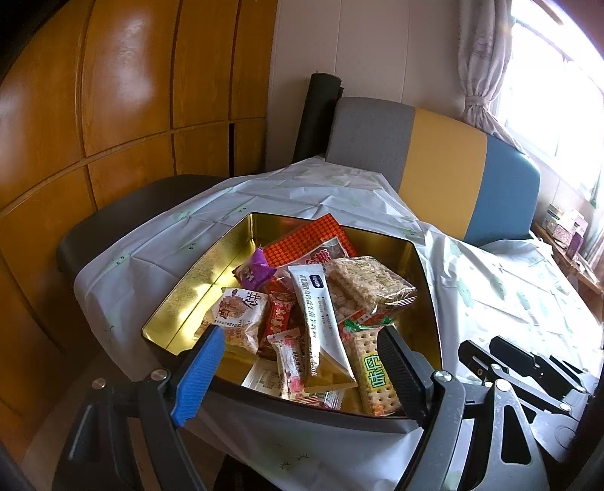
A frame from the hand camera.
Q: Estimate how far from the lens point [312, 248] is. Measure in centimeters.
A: 35.0
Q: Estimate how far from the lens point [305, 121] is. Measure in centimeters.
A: 105.9
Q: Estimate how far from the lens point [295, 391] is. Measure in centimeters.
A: 17.4
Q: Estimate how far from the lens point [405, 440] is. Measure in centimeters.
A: 15.4
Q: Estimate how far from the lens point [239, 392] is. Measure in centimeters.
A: 15.9
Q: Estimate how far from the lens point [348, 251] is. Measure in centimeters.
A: 35.6
